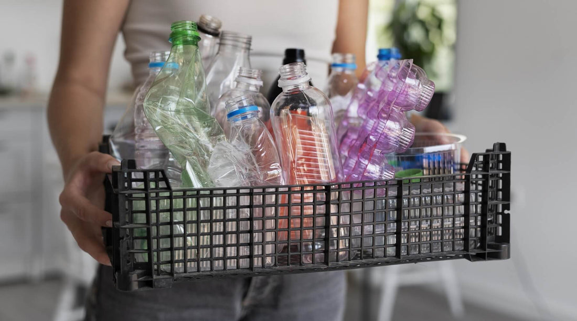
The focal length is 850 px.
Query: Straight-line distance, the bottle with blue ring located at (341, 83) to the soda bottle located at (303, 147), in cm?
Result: 24 centimeters.
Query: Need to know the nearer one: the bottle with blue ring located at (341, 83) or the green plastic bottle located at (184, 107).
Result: The green plastic bottle.
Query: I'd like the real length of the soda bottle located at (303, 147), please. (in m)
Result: 0.19 meters.
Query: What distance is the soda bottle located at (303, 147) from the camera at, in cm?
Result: 79 centimeters.
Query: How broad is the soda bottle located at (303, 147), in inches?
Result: 2 inches.
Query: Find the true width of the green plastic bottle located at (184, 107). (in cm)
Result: 6 centimeters.
